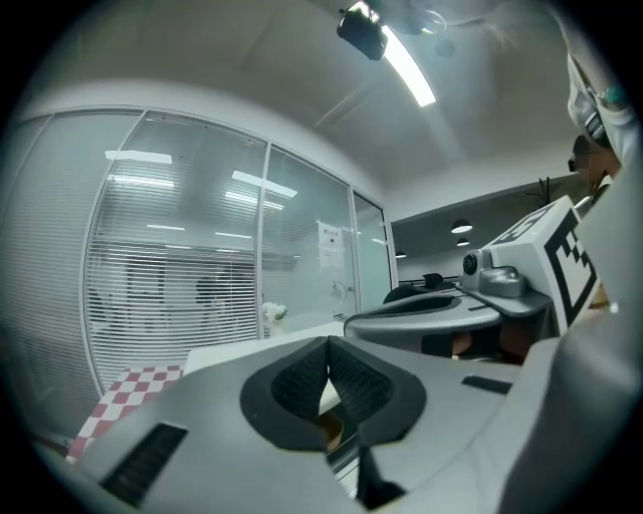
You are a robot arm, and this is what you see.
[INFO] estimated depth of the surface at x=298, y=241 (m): 1.17
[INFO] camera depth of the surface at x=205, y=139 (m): 0.76
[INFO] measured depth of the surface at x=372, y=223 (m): 2.05
